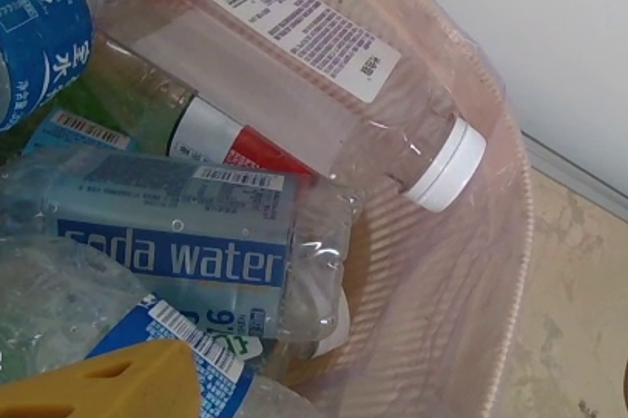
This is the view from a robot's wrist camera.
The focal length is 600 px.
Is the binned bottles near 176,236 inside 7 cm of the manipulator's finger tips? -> no
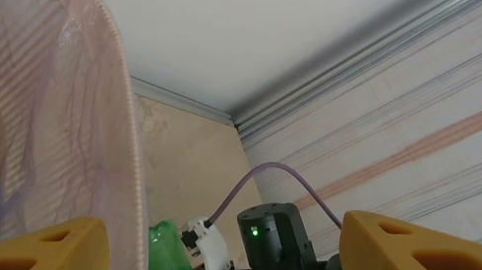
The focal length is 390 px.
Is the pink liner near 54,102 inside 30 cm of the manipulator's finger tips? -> yes
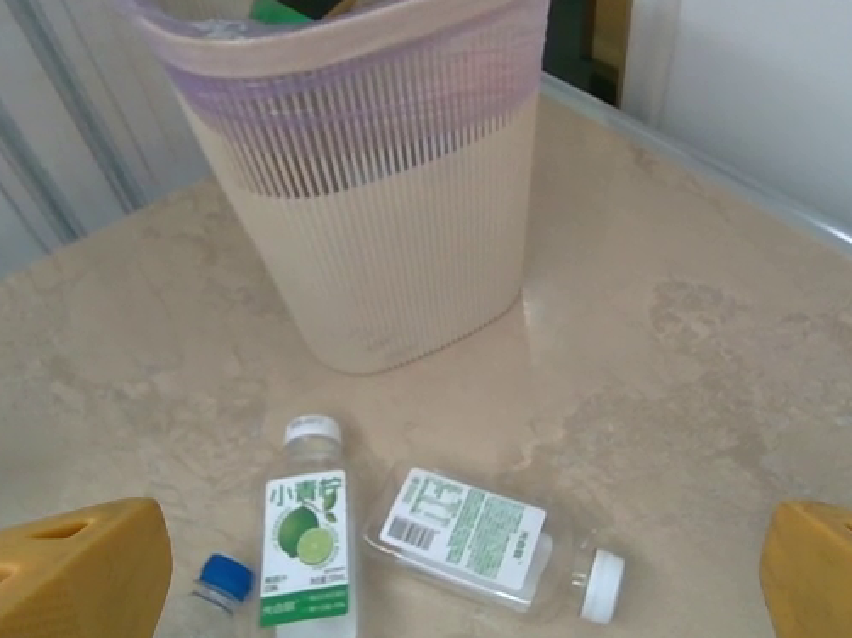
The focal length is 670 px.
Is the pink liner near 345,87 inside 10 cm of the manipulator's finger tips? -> no
